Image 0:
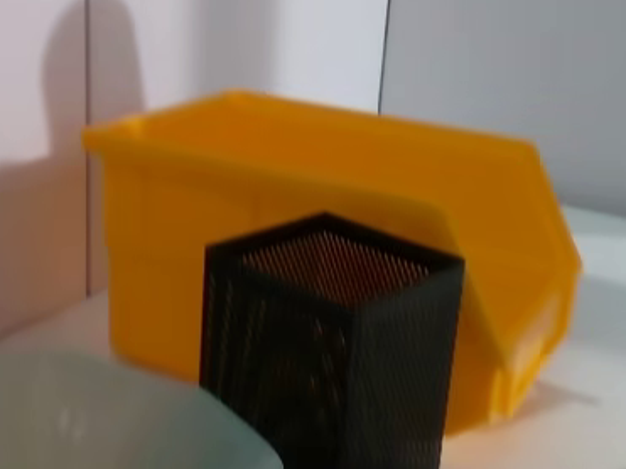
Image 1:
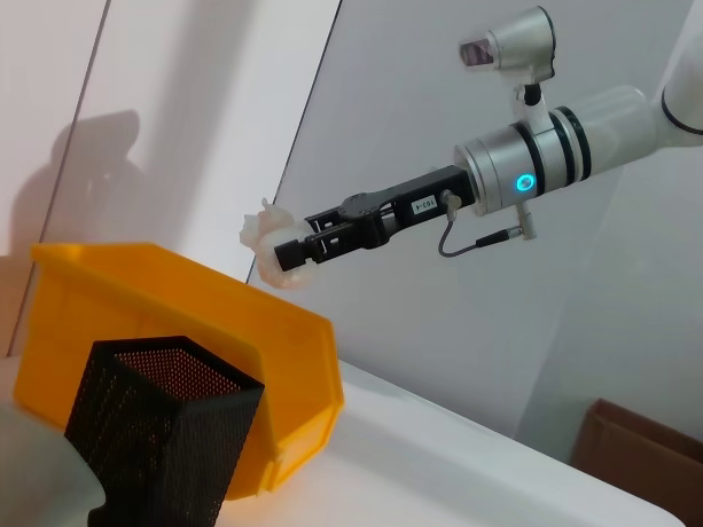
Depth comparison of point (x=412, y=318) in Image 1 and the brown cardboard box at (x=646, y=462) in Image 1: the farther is the brown cardboard box at (x=646, y=462) in Image 1.
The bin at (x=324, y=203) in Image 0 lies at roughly 43.6 centimeters from the camera.
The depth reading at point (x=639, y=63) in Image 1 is 81.7 centimeters.
